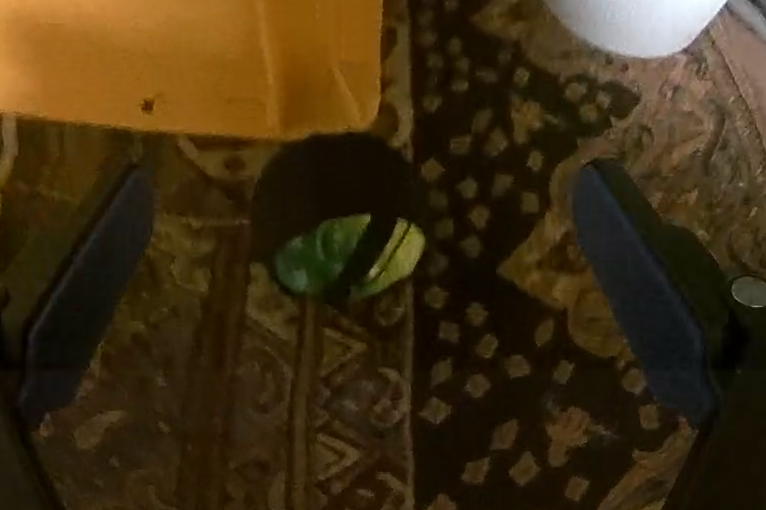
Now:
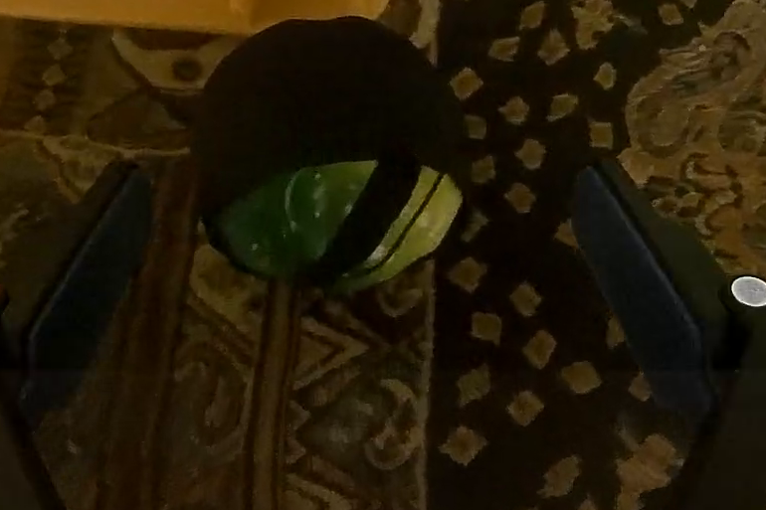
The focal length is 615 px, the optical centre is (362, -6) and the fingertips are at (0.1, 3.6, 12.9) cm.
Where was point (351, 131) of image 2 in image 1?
[357, 203]
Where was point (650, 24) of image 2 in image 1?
[571, 121]
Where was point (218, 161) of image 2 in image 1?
[266, 224]
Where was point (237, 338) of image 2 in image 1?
[280, 343]
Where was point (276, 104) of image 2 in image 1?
[309, 185]
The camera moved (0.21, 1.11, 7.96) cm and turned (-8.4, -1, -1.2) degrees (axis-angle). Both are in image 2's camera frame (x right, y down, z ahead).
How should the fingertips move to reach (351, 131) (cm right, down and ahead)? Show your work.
Same point in image 1: (357, 203)
Lens distortion: too large to triangulate
Depth: about 11.0 cm
Right of the camera = (x - centre x) * depth / focal length = (351 - 362) * 11.0 / 615 = -0.2 cm
Down from the camera = (y - centre y) * depth / focal length = (131 - (-6)) * 11.0 / 615 = 2.5 cm
Offset = (right, down, depth) - fingertips = (-0.2, 2.5, 11.0) - (0.1, 3.6, 12.9) = (-0.3, -1.1, -1.9) cm
Between the fingers? maybe
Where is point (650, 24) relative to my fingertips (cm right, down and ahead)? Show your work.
Same point in image 1: (571, 121)
Lens distortion: too large to triangulate
Depth: about 19.8 cm
Right of the camera: about 10.0 cm
Down from the camera: about 1.0 cm
Offset = (right, down, depth) - fingertips = (10.0, 1.0, 19.8) - (0.1, 3.6, 12.9) = (9.9, -2.6, 6.9) cm
Between the fingers? no
